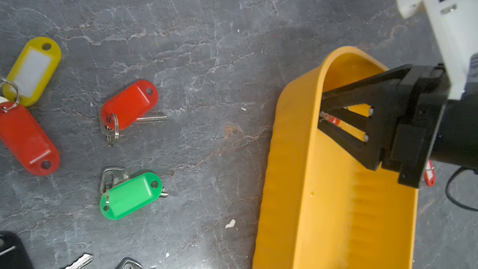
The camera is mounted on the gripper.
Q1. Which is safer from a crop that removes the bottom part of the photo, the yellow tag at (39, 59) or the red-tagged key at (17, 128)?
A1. the yellow tag

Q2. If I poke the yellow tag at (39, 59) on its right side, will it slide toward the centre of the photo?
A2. no

